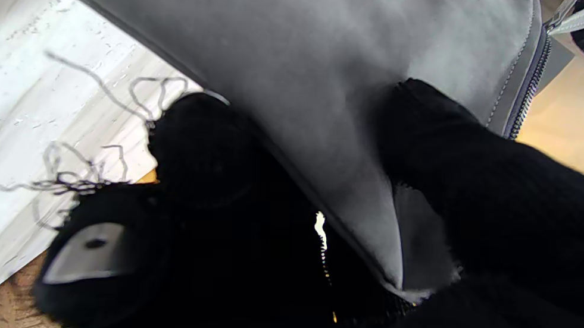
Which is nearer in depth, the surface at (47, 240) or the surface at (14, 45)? The surface at (14, 45)
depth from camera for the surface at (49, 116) Approx. 0.229 meters
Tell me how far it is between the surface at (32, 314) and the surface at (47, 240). Approx. 0.106 meters
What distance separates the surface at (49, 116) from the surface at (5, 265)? Approx. 0.319 meters
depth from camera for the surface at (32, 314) Approx. 0.461 meters
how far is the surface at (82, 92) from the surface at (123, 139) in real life Approx. 0.130 meters
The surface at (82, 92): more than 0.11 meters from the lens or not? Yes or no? Yes
